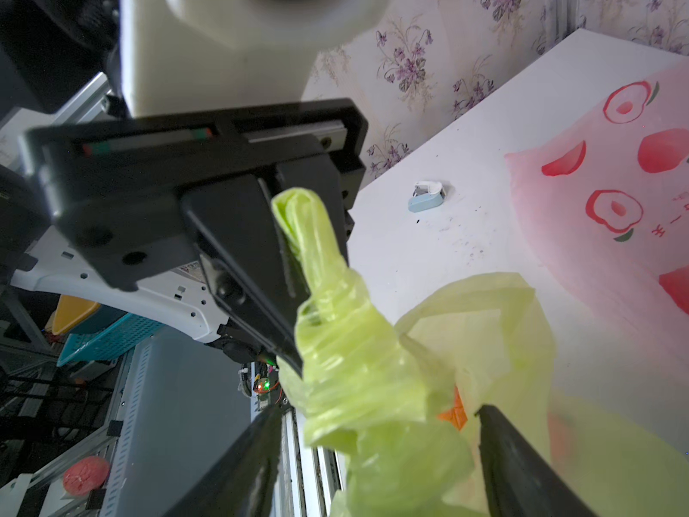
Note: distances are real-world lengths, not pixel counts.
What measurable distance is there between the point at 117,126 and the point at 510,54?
0.761 metres

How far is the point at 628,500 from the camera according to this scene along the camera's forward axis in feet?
0.734

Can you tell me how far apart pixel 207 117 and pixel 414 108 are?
62.4cm

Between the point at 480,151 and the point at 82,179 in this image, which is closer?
the point at 82,179

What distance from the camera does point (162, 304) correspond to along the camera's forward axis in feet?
1.225

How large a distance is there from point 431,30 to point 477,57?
4.91 inches

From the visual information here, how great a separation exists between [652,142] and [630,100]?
0.058 metres

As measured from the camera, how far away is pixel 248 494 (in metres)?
0.082

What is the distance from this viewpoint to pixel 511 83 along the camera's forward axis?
553 mm

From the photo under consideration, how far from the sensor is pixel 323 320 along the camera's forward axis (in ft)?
0.261

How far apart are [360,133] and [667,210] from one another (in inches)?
16.05

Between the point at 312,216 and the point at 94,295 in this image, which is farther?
the point at 94,295

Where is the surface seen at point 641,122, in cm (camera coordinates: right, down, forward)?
(38.2, -16.3, 33.2)

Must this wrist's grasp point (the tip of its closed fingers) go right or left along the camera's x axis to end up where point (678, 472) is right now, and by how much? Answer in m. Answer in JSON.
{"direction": "right", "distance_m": 0.271}

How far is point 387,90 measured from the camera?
595mm

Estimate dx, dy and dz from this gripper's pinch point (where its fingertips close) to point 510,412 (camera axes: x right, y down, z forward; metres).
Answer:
(0.072, 0.021, 0.042)

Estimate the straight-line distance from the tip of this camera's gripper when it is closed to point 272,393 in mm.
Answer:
441

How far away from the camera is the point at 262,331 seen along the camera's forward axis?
0.333 ft

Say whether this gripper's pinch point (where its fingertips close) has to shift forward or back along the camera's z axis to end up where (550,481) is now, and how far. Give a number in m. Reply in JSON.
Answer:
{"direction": "back", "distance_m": 0.035}

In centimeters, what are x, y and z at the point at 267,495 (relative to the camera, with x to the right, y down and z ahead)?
(-2.2, 6.5, 8.9)

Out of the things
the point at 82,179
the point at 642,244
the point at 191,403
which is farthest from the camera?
the point at 191,403

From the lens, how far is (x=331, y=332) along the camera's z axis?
7.7 centimetres

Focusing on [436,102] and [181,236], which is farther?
[436,102]

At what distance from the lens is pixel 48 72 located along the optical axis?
13.5cm

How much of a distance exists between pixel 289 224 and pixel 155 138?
0.047 metres

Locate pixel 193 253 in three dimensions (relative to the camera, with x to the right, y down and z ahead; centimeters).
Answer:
(-5.4, -0.2, 11.1)

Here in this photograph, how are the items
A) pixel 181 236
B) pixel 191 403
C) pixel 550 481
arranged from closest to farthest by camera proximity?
pixel 550 481 < pixel 181 236 < pixel 191 403
